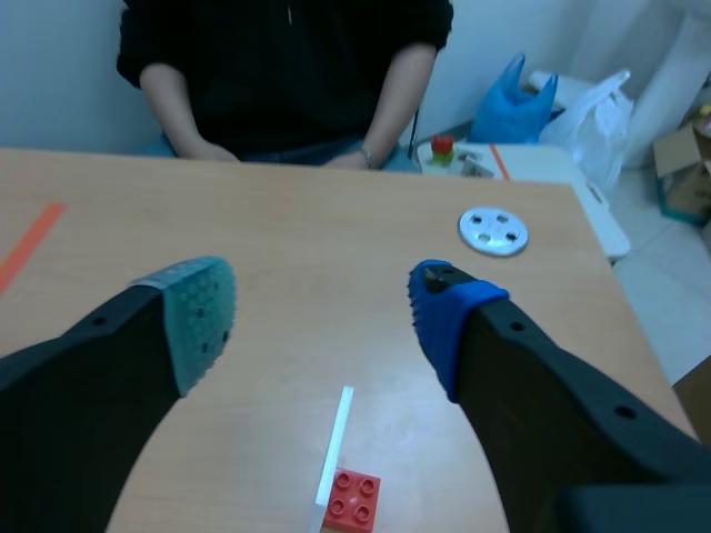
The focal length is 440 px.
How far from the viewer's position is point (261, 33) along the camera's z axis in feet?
2.105

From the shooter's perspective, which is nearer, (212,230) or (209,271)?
(209,271)

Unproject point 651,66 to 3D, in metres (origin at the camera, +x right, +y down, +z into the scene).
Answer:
(1.021, -0.702, 1.514)

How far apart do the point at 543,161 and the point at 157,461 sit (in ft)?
4.075

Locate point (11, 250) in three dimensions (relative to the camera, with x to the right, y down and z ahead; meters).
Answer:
(-0.345, -0.014, 0.421)

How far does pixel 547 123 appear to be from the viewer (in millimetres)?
1431

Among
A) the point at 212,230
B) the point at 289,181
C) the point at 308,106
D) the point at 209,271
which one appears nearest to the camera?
the point at 209,271

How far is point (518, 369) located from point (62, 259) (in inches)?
18.24

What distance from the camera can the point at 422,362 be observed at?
1.229 feet

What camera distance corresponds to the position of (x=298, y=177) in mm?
534

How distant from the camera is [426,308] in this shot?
0.131m

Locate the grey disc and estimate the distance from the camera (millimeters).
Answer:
(493, 231), 466 millimeters

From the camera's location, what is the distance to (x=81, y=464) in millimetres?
80

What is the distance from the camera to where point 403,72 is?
2.337 feet

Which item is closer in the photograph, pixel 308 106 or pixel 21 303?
pixel 21 303

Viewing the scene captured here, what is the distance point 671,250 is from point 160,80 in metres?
1.536

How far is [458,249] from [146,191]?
0.358 m

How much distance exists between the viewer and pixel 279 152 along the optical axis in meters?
0.736
